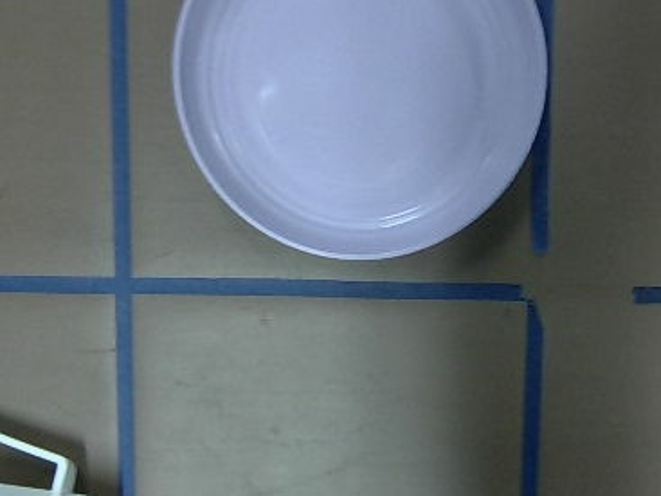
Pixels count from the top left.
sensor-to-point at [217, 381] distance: 492 mm
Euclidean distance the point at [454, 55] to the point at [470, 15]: 23 mm
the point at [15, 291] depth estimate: 498 mm
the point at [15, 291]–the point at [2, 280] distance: 10 mm
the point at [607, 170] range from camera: 468 mm
